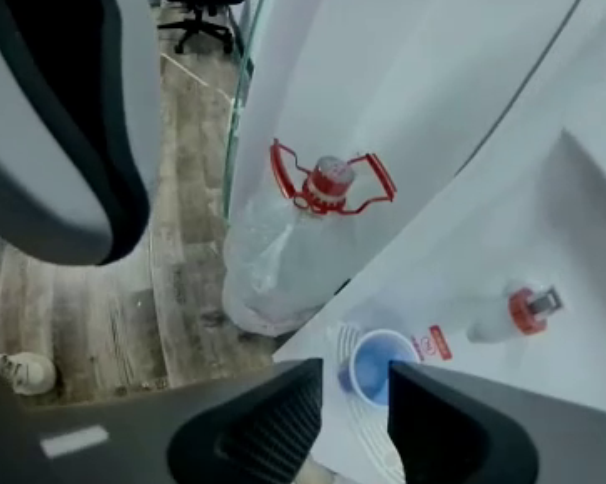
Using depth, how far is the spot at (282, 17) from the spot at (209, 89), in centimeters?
Around 119.0 centimeters.

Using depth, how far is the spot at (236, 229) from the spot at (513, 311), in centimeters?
Around 39.7 centimeters.

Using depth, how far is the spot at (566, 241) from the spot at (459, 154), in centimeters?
Around 32.7 centimeters.

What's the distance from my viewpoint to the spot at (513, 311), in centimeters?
Around 9.9 centimeters.

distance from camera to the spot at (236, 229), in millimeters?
Around 426 millimeters.

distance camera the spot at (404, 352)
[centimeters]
Around 22.7 centimeters.

